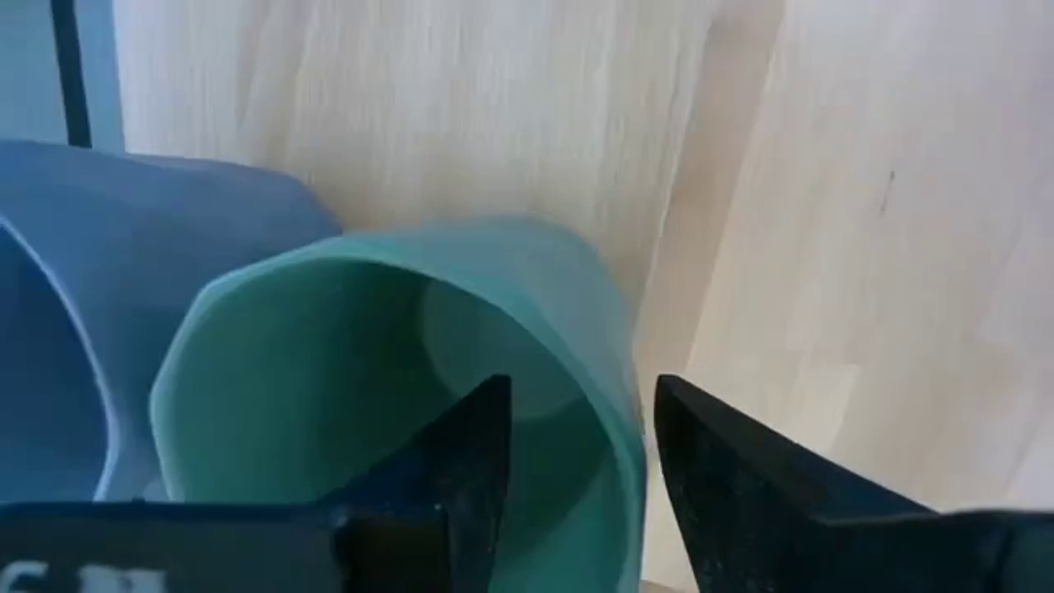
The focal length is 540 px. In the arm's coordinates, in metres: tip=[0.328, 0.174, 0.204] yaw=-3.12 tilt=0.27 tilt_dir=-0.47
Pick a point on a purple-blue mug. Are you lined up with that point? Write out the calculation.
Purple-blue mug: pixel (99, 313)
Spot straight below the gripper: (636, 256)
Error right in the image ≈ -0.081 m
Error up in the image ≈ 0.021 m (measured in the arm's xy plane; from this camera angle, the point appears below the landing spot)
Image right, in the arm's axes = (cos(yaw), sin(yaw)) = (cos(-3.12), sin(-3.12)) = (-1.000, -0.022)
Image up, in the arm's axes = (-sin(yaw), cos(yaw)) = (0.022, -1.000)
Move = error right × image right + error up × image up = -0.081 × (-1.000, -0.022) + 0.021 × (0.022, -1.000) = (0.081, -0.019) m
Target = tip + move = (0.328, 0.174) + (0.081, -0.019) = (0.409, 0.155) m
Distance to move = √(0.081² + (-0.019)²) = 0.083 m
Lined up (within 0.02 m)? 0.083 ≥ 0.02, so no
